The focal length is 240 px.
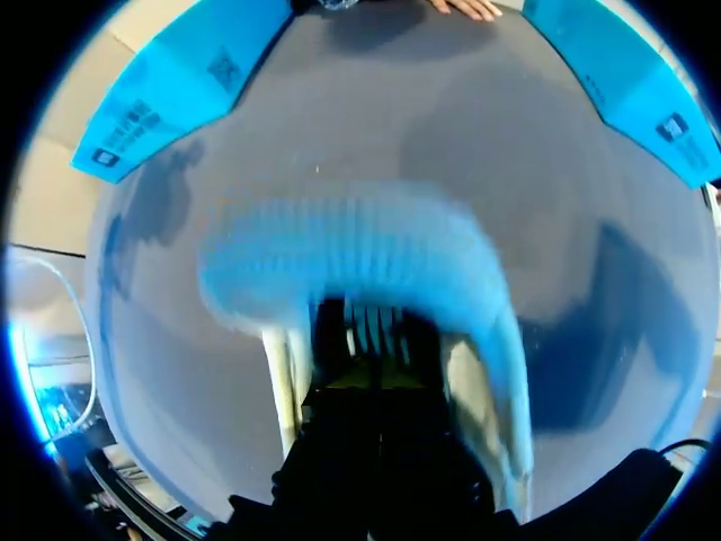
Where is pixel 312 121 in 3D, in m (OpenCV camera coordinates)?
(-0.051, -0.125, 0.155)

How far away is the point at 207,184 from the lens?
16.5 cm

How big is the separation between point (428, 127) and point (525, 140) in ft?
0.258

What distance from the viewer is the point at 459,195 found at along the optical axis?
0.138 meters

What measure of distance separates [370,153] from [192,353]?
221 mm

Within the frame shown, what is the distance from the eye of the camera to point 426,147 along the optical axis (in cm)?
14.3

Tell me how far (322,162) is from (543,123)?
0.620 ft

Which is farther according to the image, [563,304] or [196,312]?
[196,312]

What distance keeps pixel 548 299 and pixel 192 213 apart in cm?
29.6

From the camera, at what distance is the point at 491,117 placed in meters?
0.139

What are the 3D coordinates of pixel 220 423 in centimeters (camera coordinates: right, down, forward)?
(-14.2, 13.2, 14.9)

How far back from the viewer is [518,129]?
13.5 centimetres

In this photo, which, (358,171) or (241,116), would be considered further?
(241,116)

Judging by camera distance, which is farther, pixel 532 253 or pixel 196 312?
pixel 196 312

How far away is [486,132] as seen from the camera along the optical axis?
138 millimetres

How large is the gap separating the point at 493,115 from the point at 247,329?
249 mm

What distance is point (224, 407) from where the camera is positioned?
0.490 ft

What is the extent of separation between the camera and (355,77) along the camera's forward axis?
15.5 centimetres

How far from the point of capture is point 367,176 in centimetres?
14.6

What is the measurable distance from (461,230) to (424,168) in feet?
0.156

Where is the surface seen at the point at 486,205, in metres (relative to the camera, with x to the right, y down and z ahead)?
(0.070, -0.046, 0.136)
